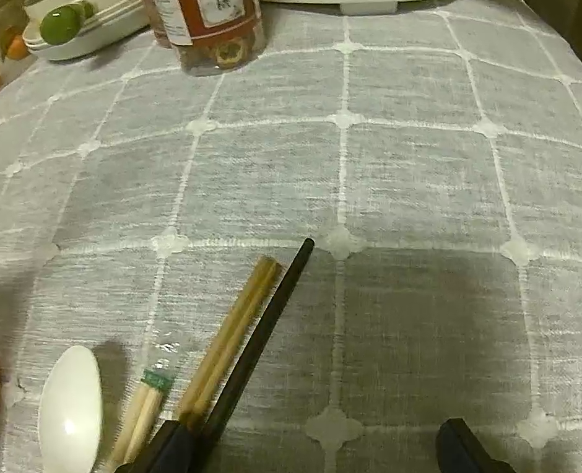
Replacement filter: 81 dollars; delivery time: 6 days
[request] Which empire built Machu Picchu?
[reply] The Inca Empire
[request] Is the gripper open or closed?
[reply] It's open
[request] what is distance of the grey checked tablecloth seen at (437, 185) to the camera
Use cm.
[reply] 15.3 centimeters
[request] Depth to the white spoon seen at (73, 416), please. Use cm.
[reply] 10.5 centimeters
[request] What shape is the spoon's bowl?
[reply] The spoon's bowl is oval.
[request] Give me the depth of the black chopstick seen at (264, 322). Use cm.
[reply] 13.0 centimeters
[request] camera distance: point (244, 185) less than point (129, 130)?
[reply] yes
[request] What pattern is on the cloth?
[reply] It has a grid of pale lines with small light patches where they cross.
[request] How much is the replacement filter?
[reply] 81 dollars
